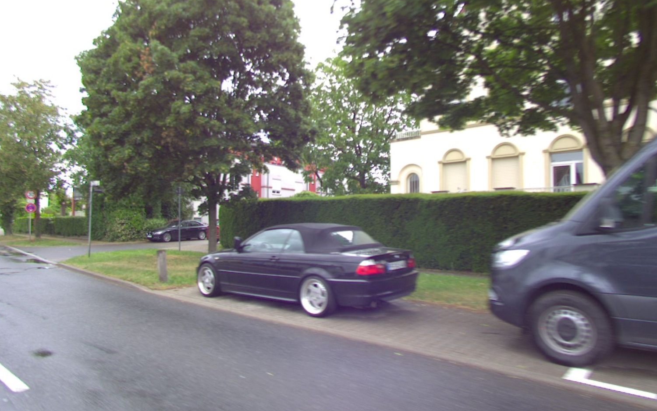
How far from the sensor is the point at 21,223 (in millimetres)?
44067

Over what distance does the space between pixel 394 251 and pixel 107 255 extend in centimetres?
1441

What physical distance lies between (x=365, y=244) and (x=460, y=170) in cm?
1601

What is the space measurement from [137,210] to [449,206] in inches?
938

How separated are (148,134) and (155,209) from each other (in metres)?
20.6

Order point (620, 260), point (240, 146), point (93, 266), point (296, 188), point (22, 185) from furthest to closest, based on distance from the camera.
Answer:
point (296, 188) > point (22, 185) > point (240, 146) > point (93, 266) > point (620, 260)

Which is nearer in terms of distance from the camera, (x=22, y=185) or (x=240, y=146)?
(x=240, y=146)

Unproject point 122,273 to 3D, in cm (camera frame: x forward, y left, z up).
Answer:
(1078, 511, -165)

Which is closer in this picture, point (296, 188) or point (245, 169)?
point (245, 169)

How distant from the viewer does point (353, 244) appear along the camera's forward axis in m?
6.58

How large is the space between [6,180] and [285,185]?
2650cm

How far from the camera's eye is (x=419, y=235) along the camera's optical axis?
13939 millimetres

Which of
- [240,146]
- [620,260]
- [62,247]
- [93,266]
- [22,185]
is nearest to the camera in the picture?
[620,260]

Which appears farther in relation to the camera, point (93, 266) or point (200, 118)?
point (93, 266)

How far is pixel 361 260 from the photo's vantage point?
6.06 m

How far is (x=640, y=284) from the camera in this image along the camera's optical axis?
13.0 feet

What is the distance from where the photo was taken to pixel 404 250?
669 cm

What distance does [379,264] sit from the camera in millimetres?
6134

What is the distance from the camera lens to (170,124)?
13.9 metres

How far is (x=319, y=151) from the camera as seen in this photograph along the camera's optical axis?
2788cm

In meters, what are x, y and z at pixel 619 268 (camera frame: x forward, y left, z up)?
(4.01, -2.65, -0.56)

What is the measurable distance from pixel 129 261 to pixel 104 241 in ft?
56.9

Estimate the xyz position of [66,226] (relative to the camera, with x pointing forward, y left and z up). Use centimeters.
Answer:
(3572, 2150, -170)
